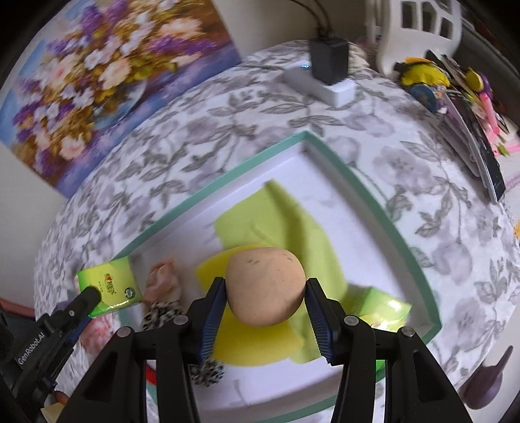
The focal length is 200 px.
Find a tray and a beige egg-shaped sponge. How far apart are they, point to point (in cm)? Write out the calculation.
Tray: at (282, 391), depth ~ 14.2 cm
Beige egg-shaped sponge: at (264, 279), depth ~ 10.6 cm
Difference in the image plane ~ 12.6 cm
Depth difference = 14.2 - 10.6 = 3.6 cm
Distance = sqrt(difference in the image plane**2 + depth difference**2) = sqrt(12.6**2 + 3.6**2) = 13.1 cm
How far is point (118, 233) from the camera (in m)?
0.253
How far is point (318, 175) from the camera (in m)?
0.199
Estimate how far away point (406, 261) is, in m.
0.137
